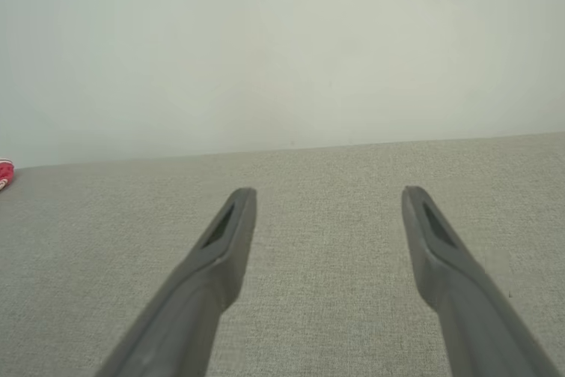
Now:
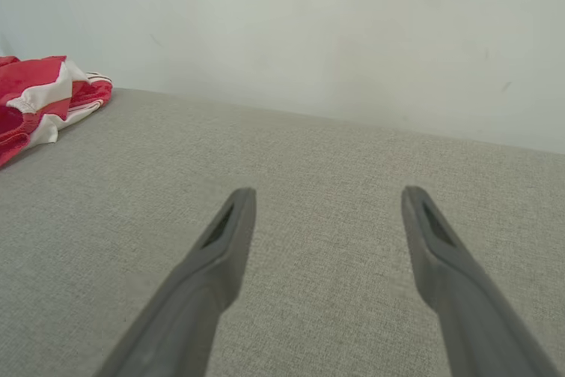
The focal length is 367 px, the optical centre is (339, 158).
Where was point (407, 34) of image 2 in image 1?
[272, 76]
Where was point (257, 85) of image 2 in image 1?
[156, 141]
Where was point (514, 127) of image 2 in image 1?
[372, 132]
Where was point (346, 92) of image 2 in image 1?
[236, 132]
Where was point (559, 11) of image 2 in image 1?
[375, 41]
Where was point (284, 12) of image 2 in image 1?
[167, 75]
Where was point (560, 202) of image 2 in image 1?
[384, 171]
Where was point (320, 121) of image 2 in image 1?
[210, 156]
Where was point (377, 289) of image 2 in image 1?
[255, 252]
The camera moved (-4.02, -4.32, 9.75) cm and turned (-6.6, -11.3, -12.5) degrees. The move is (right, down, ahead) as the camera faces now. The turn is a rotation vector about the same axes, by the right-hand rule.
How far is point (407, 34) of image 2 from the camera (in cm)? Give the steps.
Match in image 1: (272, 76)
Lens distortion: small
Corrected for the turn = (272, 76) rotated by (6.6, 11.3, 12.5) degrees = (368, 27)
Shift in x = 368 - 407 = -39 px
Pixels from centre = 368 - 339 = 29 px
Depth = (focal length * move right - pixels from centre * move ahead) / shift = (367 * (-4.02) - 29 * 9.75) / (-39) = (-1475.34 - 282.75) / (-39) = -1758.09 / (-39) = 45.1 cm
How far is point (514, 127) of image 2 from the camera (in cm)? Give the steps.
Match in image 1: (372, 132)
Lens distortion: small
Corrected for the turn = (372, 132) rotated by (6.6, 11.3, 12.5) degrees = (458, 104)
Shift in x = 458 - 514 = -56 px
Pixels from centre = 458 - 339 = 119 px
Depth = (focal length * move right - pixels from centre * move ahead) / shift = (367 * (-4.02) - 119 * 9.75) / (-56) = (-1475.34 - 1160.25) / (-56) = -2635.59 / (-56) = 47.1 cm
